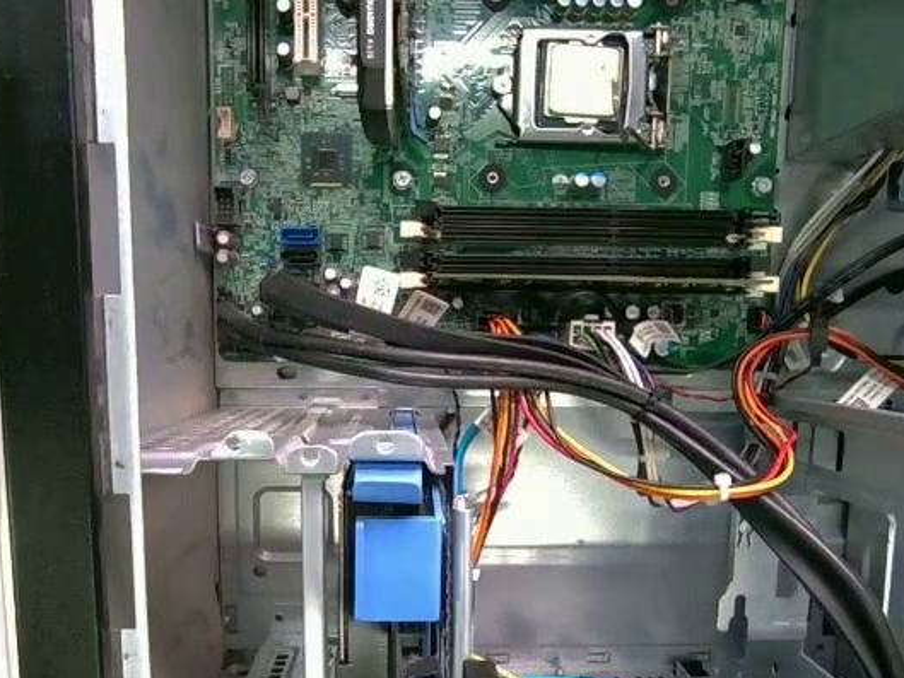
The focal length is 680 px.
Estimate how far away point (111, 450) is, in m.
0.150
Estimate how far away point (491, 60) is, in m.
0.285
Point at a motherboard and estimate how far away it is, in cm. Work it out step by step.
Position in the image: (554, 166)
Endpoints: (214, 183), (774, 183)
Apparent size = 774 − 214 = 560 px
Real size ≈ 24.2 cm
Depth = focal length × real size ÷ apparent size = 680 × 24.2 ÷ 560 = 29.4 cm
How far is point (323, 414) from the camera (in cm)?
27.2
